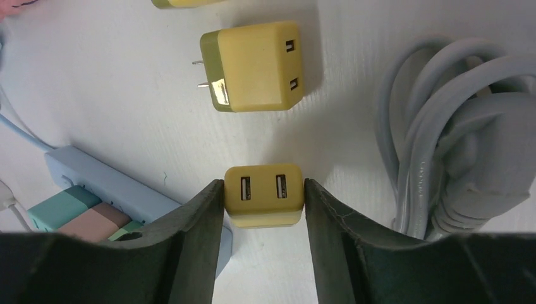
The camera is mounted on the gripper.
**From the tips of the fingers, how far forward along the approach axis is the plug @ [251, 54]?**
0.031 metres

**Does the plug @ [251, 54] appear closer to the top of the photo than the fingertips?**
yes

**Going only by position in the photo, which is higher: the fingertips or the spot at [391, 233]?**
the fingertips

